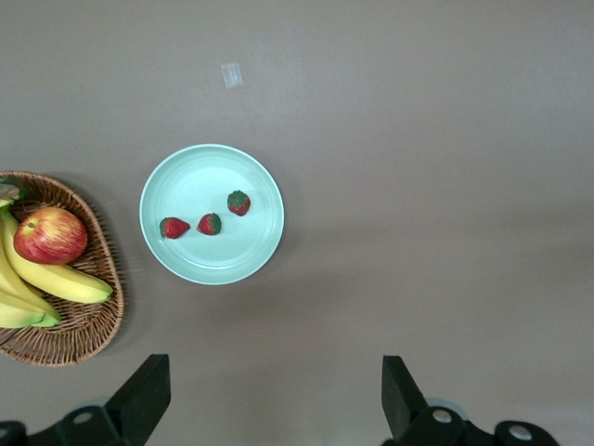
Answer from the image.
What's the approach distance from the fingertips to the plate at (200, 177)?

roughly 354 mm

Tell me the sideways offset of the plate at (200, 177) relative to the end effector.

left by 132 mm

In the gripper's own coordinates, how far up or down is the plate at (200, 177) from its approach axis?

up by 101 mm

